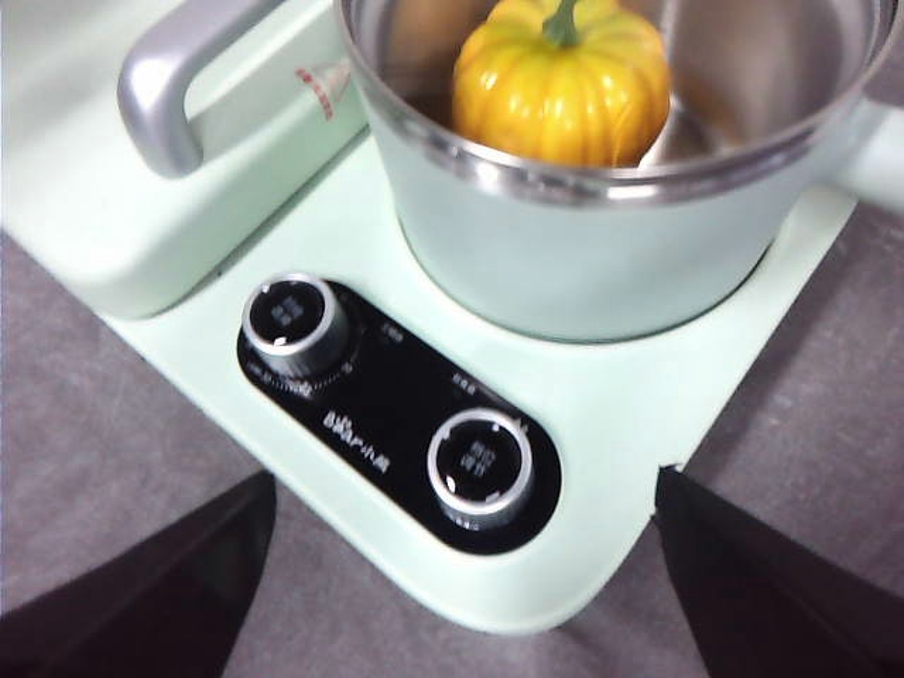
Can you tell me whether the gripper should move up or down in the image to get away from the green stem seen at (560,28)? down
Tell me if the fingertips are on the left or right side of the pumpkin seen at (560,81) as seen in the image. left
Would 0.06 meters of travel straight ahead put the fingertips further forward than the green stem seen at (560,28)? no
